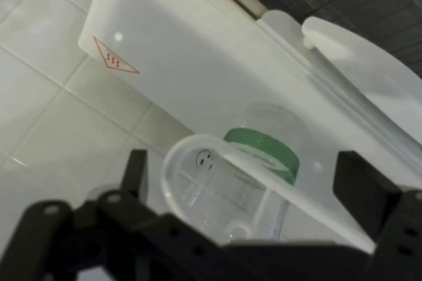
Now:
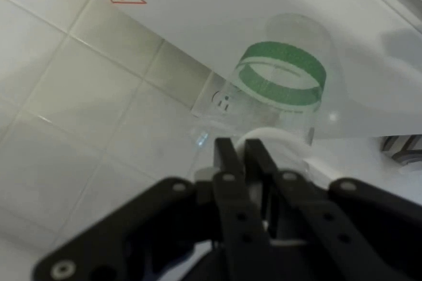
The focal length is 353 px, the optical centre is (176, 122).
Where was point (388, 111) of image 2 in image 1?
hidden
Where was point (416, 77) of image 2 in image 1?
[382, 170]
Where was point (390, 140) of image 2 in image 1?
hidden
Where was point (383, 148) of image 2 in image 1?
hidden
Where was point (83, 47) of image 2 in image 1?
[76, 101]
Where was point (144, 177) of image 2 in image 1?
hidden
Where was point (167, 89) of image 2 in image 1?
[154, 146]
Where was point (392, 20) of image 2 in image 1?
[358, 123]
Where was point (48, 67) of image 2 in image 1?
[40, 118]
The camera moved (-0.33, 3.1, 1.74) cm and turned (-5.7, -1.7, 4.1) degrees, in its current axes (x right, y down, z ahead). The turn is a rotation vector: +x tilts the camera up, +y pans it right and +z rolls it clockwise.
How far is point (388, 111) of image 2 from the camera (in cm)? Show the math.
Same point in image 1: hidden, so can't triangulate
Depth ~ 31.4 cm
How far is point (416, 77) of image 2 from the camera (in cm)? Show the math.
Same point in image 1: (382, 170)
Lens distortion: small
With the camera's turn undone = (382, 170) rotated by (5.7, 1.7, -4.1) degrees = (397, 120)
Shift in y = 120 - 77 = 43 px
Pixels from centre = 120 - 122 = -2 px
Depth = (focal length * move down - pixels from centre * move ahead) / shift = (353 * 3.1 - (-2) * 1.74) / 43 = (1094.3 - (-3.48)) / 43 = 1097.78 / 43 = 25.5 cm
